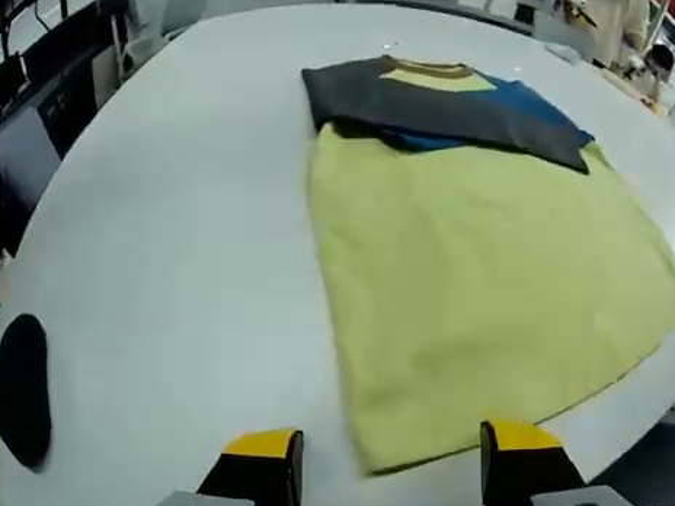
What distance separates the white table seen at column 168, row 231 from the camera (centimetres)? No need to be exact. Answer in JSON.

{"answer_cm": 19}

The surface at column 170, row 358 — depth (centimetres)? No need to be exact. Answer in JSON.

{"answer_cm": 14}

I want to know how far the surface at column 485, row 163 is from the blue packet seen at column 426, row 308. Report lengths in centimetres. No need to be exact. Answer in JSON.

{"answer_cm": null}

